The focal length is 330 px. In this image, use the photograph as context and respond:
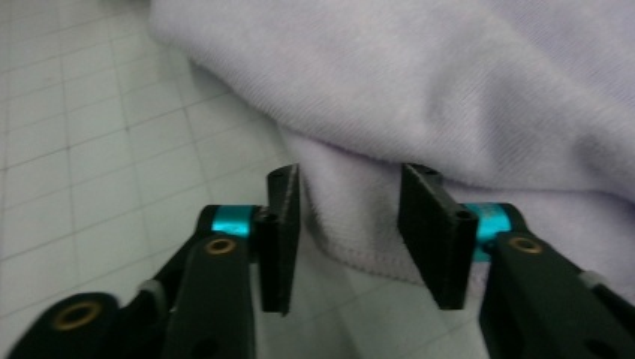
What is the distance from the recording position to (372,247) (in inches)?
3.82

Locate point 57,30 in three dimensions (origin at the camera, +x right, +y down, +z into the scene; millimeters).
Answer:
(-133, -76, 165)

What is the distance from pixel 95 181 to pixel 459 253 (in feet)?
0.41

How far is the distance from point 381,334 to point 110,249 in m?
0.09

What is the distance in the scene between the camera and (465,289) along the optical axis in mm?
71

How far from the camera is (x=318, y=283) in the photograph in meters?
0.10

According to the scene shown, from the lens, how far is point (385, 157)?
10.1 cm

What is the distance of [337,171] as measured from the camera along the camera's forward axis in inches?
3.97

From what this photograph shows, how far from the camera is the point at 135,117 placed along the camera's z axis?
13.5cm

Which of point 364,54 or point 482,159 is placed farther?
point 364,54

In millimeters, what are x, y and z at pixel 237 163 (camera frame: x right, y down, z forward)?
(-30, -6, 122)

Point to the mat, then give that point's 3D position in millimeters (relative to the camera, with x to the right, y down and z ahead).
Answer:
(113,135), at (-83, -18, 131)

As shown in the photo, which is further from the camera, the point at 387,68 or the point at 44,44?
the point at 44,44

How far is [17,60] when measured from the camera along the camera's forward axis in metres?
0.15

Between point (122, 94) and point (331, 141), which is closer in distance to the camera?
point (331, 141)

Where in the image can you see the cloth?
(450, 90)

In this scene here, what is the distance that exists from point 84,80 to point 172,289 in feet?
0.42

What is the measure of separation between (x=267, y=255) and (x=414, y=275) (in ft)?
0.16

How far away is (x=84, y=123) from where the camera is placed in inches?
5.32
